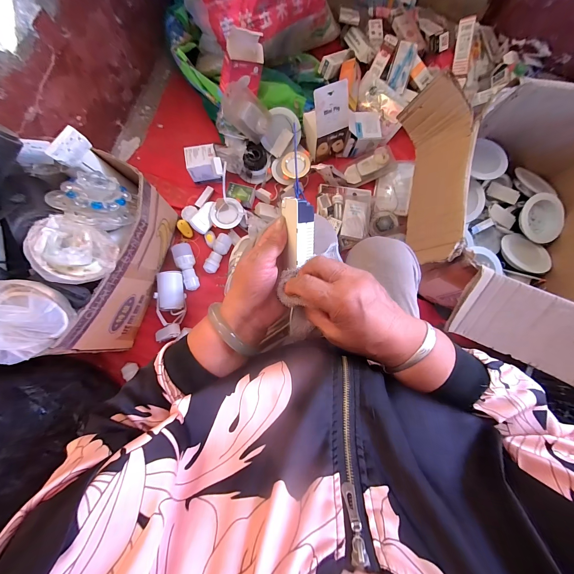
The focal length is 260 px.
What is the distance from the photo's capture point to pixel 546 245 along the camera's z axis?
30.45 inches

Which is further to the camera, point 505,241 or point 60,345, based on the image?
point 505,241

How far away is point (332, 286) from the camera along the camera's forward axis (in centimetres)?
23.8

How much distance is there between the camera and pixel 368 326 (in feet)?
0.762

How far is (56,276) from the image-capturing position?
1.578ft

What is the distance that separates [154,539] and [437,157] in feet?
2.619

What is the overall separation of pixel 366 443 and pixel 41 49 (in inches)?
38.69

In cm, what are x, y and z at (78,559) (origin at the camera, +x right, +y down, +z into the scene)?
(-10.4, 13.6, 13.2)

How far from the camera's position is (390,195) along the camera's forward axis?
0.889 meters

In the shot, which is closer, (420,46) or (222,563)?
(222,563)

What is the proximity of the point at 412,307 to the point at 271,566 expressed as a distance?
0.362 meters

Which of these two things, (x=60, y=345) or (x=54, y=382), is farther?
(x=54, y=382)

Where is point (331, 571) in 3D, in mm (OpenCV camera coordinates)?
(23, 144, 134)

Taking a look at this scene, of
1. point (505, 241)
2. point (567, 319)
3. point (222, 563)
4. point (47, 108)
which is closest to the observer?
point (222, 563)

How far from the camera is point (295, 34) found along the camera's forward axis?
84.6 centimetres

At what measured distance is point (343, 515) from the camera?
6.29 inches

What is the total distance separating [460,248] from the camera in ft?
1.746

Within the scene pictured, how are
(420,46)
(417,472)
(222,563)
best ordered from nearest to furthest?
(222,563) < (417,472) < (420,46)

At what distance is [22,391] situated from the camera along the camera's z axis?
1.972 ft

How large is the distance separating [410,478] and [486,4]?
1605 millimetres

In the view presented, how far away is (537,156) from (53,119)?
1.328m

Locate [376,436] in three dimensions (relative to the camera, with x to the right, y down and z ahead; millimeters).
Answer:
(69, 115, 204)

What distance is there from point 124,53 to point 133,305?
766 mm
